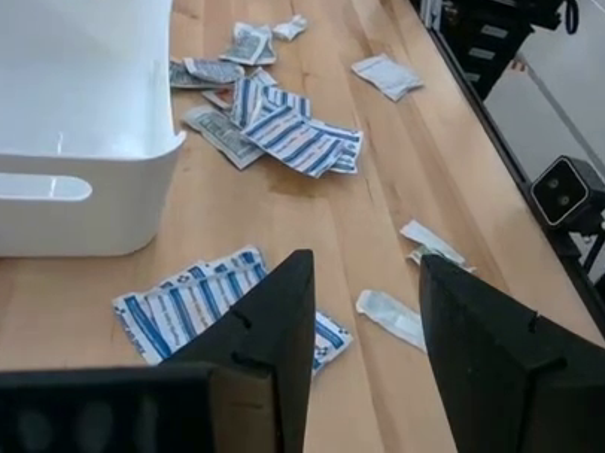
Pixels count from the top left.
Input: Along the approach direction, how far is the blue-striped packet at (x=300, y=145) past the fingertips (millimeters)?
Output: 248
Input: Please say whether the blue-striped packet at (x=300, y=145) lies to the right of the robot's hand.
Output: no
